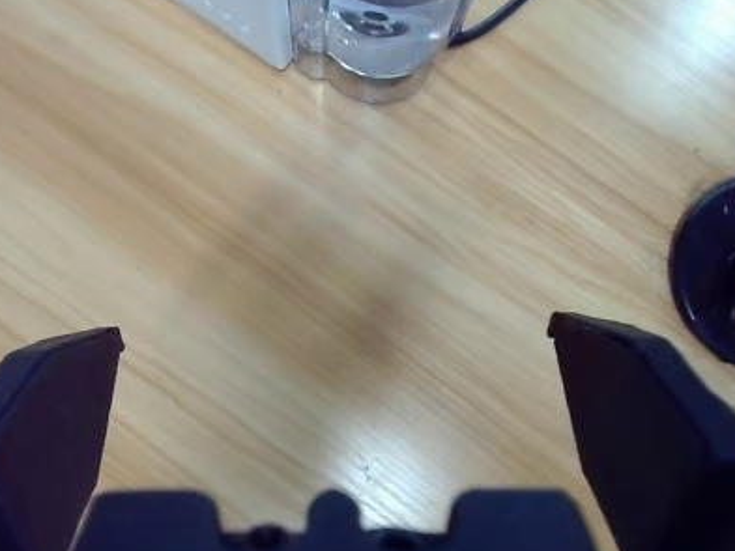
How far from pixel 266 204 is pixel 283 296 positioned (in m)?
0.051

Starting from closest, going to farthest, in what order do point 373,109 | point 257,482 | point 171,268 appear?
point 257,482 → point 171,268 → point 373,109

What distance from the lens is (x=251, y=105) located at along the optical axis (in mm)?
321

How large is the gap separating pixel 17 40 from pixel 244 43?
0.416 feet

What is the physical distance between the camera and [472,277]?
310 millimetres

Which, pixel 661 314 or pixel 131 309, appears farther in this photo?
pixel 661 314

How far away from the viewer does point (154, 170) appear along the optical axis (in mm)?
308

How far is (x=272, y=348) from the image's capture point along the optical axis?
292mm

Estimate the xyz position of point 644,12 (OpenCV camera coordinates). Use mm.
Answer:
(157, -148, 351)

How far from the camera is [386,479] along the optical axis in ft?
0.925

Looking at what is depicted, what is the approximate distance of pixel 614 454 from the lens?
3.71 inches

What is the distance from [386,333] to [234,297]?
3.30 inches

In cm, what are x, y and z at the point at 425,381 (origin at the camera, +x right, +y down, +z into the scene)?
(3.1, 5.7, 29.5)

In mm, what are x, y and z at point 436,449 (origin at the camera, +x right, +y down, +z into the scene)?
(37, 92, 288)

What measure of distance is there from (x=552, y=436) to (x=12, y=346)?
29.2 centimetres

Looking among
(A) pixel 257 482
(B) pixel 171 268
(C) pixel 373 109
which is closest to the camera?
(A) pixel 257 482

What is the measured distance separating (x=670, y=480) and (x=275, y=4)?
0.262m

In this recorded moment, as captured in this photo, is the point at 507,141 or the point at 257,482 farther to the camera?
the point at 507,141

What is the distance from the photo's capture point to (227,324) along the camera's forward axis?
29.3 centimetres

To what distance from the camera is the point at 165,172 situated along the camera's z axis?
308 millimetres

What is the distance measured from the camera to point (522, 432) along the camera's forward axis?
294 mm

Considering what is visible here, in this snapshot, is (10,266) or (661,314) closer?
(10,266)

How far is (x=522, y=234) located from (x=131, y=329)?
21.8cm
